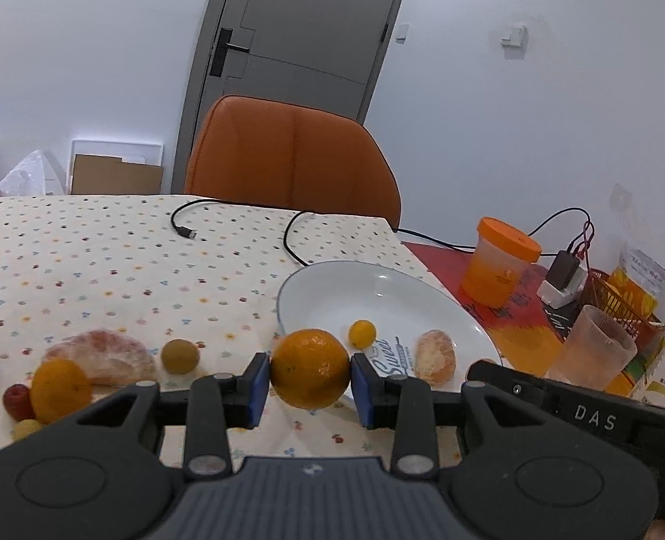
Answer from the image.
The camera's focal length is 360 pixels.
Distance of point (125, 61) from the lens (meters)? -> 1.140 m.
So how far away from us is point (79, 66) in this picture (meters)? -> 1.053 m.
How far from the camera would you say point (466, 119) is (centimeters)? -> 107.6 cm.
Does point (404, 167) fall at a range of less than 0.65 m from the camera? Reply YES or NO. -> NO.
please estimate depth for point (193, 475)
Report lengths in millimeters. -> 54 mm.
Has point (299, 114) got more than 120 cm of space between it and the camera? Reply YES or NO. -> NO.
